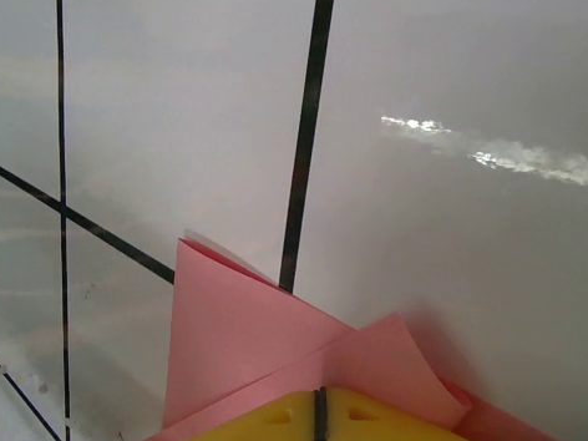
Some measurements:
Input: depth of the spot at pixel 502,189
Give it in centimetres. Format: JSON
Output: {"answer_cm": 6.7}
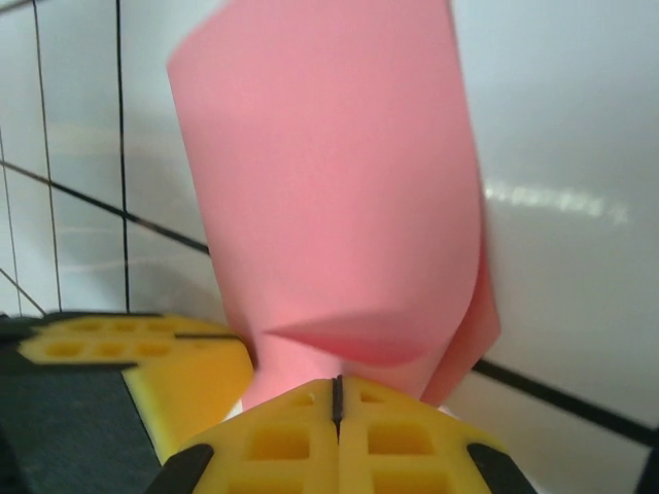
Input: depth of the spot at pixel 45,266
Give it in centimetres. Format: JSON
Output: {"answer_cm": 27.6}
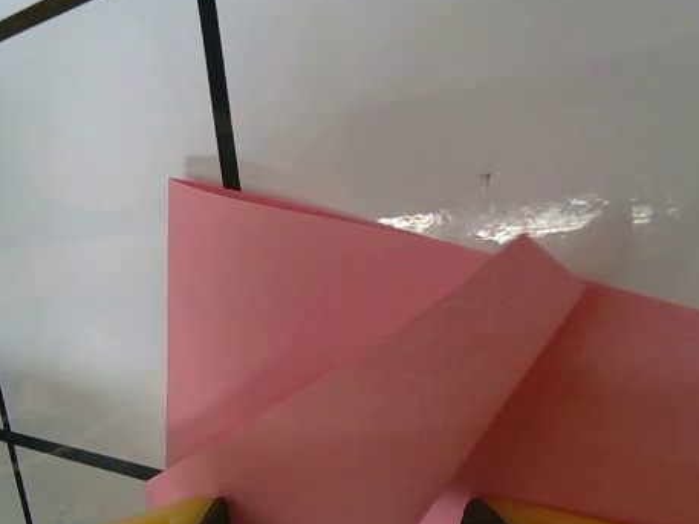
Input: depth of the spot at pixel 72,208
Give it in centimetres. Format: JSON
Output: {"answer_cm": 13.0}
